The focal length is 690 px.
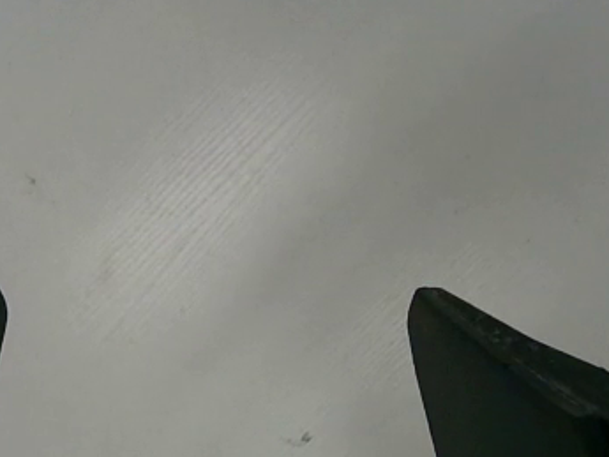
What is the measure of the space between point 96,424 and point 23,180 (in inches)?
7.45

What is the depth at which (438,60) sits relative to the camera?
0.497 m

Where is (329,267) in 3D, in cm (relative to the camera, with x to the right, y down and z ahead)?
(1.7, 2.8, 50.2)

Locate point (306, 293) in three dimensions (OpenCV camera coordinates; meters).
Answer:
(0.000, 0.047, 0.502)

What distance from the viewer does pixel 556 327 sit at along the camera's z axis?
20.05 inches

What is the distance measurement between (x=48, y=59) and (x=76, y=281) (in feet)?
0.542

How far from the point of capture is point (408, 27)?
49.5 centimetres

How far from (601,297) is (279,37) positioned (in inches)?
11.50

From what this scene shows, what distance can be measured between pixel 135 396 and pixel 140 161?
6.83 inches

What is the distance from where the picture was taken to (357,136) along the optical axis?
498 mm

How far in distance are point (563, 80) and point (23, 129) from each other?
38.8cm

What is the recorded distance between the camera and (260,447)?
1.664 feet

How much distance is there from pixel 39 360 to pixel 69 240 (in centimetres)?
9.3

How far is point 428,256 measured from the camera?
50.4 cm

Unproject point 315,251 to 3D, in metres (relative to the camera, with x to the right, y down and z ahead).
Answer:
(0.007, 0.016, 0.501)

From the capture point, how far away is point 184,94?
49.3 cm

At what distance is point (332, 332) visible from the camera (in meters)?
0.505

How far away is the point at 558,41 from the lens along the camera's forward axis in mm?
499
